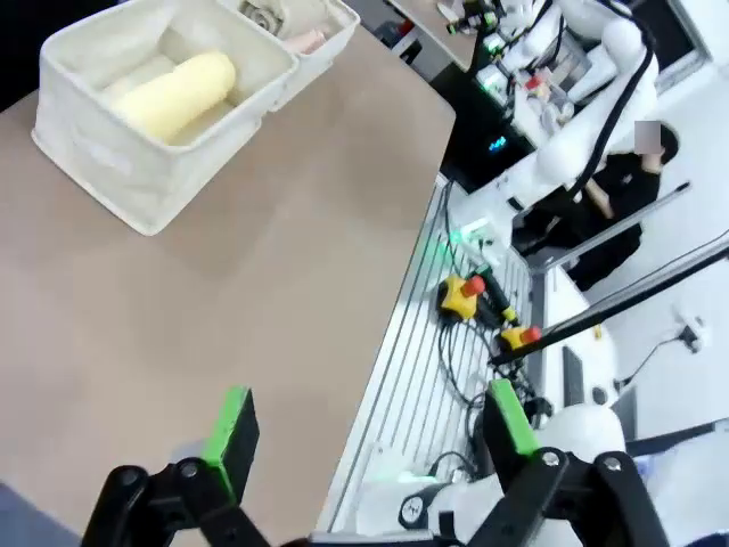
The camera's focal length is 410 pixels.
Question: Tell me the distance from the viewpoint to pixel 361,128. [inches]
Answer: Close to 29.6 in.

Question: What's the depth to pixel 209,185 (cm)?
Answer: Approximately 49.2 cm.

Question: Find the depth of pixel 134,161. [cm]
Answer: The camera is 33.7 cm from pixel 134,161.

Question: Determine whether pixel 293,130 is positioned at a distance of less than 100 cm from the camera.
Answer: yes

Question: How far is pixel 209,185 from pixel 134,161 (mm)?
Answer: Close to 156 mm.

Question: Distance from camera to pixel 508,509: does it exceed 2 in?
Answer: yes

